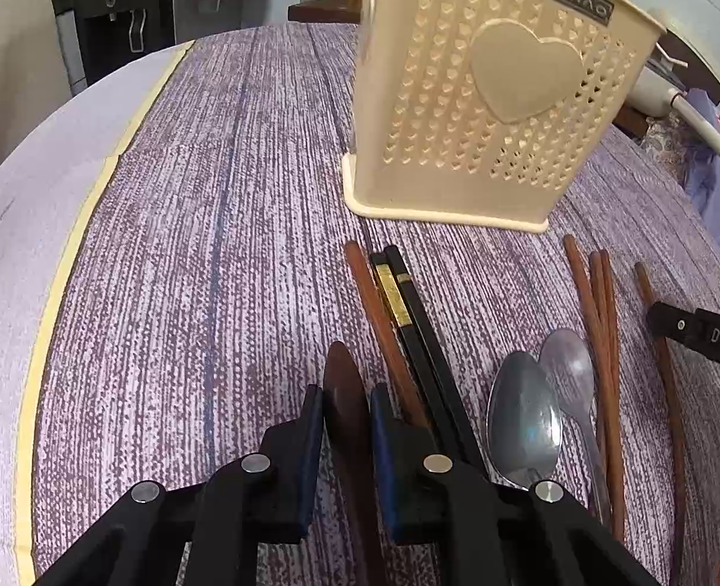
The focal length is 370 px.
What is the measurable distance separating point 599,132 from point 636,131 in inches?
24.42

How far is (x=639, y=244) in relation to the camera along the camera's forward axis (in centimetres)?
22.6

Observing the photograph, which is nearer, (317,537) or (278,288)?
(317,537)

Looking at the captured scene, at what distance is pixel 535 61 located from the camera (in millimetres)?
116

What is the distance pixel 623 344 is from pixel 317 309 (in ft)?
0.558

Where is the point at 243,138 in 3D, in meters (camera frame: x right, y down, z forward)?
(-0.077, -0.104, 0.221)

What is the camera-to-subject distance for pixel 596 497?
0.369ft

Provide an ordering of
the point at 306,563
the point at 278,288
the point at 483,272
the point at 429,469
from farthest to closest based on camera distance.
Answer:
the point at 483,272
the point at 278,288
the point at 306,563
the point at 429,469

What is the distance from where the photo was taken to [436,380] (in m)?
0.137

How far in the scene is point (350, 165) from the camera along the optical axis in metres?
0.208

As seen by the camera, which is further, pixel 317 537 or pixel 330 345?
pixel 330 345

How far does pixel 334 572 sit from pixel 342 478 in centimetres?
3.5

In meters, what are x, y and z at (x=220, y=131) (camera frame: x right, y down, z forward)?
(-0.098, -0.115, 0.227)

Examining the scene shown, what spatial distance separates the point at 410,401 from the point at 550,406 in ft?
0.178

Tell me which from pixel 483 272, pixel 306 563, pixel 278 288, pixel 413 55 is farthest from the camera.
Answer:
pixel 483 272

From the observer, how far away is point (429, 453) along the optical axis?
0.264 ft

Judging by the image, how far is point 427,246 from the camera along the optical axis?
184 millimetres

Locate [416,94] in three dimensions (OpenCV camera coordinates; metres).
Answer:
(0.024, -0.082, 0.134)

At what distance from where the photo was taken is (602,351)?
0.153 m

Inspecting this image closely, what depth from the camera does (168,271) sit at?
0.155 meters

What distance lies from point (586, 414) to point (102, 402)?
0.205m

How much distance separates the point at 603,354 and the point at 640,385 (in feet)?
0.122

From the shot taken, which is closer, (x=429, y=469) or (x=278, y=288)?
(x=429, y=469)
